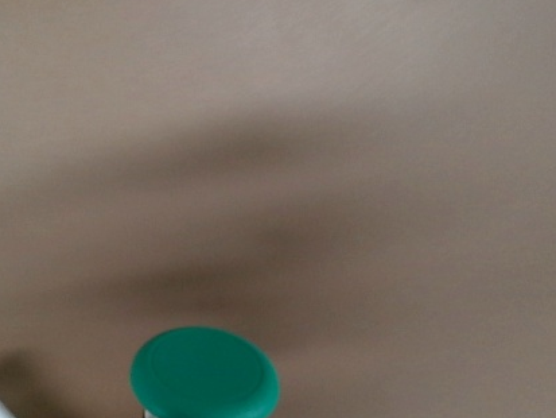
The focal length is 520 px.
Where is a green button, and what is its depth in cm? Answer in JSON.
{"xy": [199, 378], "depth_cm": 13.0}
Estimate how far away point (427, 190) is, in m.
0.315
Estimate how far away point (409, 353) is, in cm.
35.3
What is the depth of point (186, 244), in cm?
34.5
